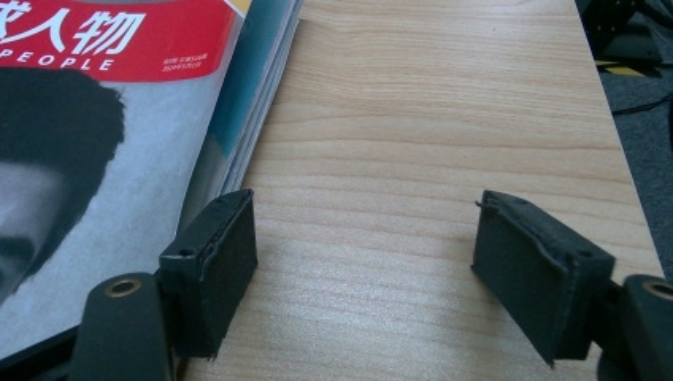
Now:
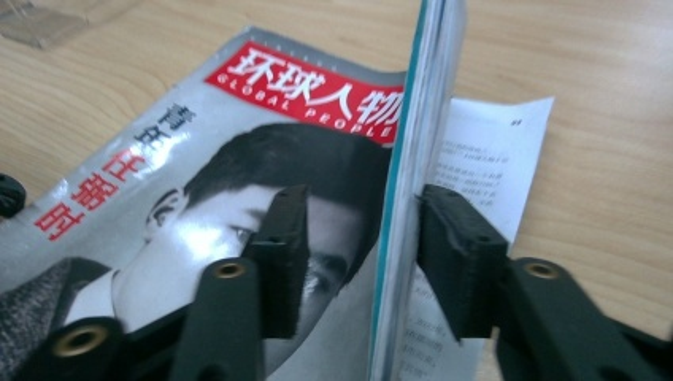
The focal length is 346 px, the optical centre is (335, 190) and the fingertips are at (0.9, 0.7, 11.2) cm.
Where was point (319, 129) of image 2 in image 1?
[17, 70]
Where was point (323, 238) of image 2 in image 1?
[3, 214]
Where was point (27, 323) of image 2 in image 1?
out of view
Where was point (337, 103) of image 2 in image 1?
[46, 35]
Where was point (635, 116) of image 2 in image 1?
out of view
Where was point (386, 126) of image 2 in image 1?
[108, 56]
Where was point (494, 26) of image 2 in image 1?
out of view
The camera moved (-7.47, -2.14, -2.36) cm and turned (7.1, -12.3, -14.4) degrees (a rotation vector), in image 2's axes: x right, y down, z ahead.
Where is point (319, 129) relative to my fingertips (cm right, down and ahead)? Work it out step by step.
In image 1: (17, 70)
Lens distortion: small
Without the rotation = (17, 70) rotated by (-7.1, 12.3, 14.4) degrees = (168, 76)
Shift in x = 168 - 319 = -151 px
Pixels from centre = 168 - 335 = -167 px
Depth = (focal length × move right - pixels from centre × move ahead) / shift = (346 × (-7.47) - (-167) × (-2.36)) / (-151) = (-2584.62 - 394.12) / (-151) = -2978.74 / (-151) = 19.7 cm
Right of the camera = (x - centre x) × depth / focal length = (319 - 335) × 19.7 / 346 = -0.9 cm
Down from the camera = (y - centre y) × depth / focal length = (129 - 190) × 19.7 / 346 = -3.5 cm
Offset = (right, down, depth) - fingertips = (-0.9, -3.5, 19.7) - (0.9, 0.7, 11.2) = (-1.8, -4.2, 8.5) cm
Between the fingers? no
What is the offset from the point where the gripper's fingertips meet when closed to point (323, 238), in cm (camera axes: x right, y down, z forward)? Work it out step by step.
In image 1: (3, 214)
Lens distortion: small
Without the rotation = (3, 214) rotated by (-7.1, 12.3, 14.4) degrees = (121, 187)
Shift in x = 121 - 323 = -202 px
Pixels from centre = 121 - 335 = -214 px
Depth = (focal length × move right - pixels from centre × move ahead) / shift = (346 × (-7.47) - (-214) × (-2.36)) / (-202) = (-2584.62 - 505.04) / (-202) = -3089.66 / (-202) = 15.3 cm
Right of the camera = (x - centre x) × depth / focal length = (323 - 335) × 15.3 / 346 = -0.5 cm
Down from the camera = (y - centre y) × depth / focal length = (238 - 190) × 15.3 / 346 = 2.1 cm
Offset = (right, down, depth) - fingertips = (-0.5, 2.1, 15.3) - (0.9, 0.7, 11.2) = (-1.4, 1.4, 4.1) cm
Between the fingers? no
